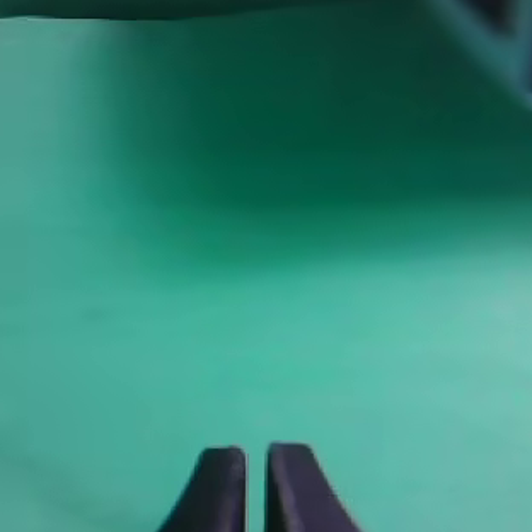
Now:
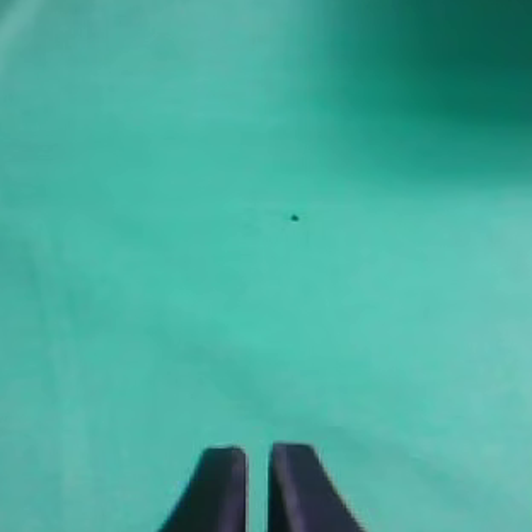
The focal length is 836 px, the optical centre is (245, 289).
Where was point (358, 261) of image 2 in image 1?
[158, 352]
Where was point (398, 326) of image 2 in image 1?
[199, 412]
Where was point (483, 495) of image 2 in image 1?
out of view
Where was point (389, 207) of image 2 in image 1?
[180, 295]
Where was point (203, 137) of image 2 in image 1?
out of view
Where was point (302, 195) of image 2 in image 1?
[99, 291]
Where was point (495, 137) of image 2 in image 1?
[267, 219]
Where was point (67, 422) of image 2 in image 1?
out of view
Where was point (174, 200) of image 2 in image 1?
out of view
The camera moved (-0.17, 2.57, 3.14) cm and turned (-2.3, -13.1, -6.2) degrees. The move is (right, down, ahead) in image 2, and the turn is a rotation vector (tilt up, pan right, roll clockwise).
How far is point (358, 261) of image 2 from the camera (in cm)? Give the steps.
Match in image 1: (158, 352)
Lens distortion: small
Corrected for the turn = (158, 352) rotated by (2.3, 13.1, 6.2) degrees = (345, 319)
Disparity in y = 319 − 261 = 58 px
Pixels from centre = 319 − 289 = 30 px
Depth = (focal length × move down − pixels from centre × move ahead) / disparity = (836 × 2.57 − 30 × 3.14) / 58 = (2148.52 − 94.2) / 58 = 2054.32 / 58 = 35.4 cm
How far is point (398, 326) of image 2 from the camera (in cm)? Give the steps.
Match in image 1: (199, 412)
Lens distortion: small
Corrected for the turn = (199, 412) rotated by (2.3, 13.1, 6.2) degrees = (380, 384)
Disparity in y = 384 − 326 = 58 px
Pixels from centre = 384 − 289 = 95 px
Depth = (focal length × move down − pixels from centre × move ahead) / disparity = (836 × 2.57 − 95 × 3.14) / 58 = (2148.52 − 298.3) / 58 = 1850.22 / 58 = 31.9 cm
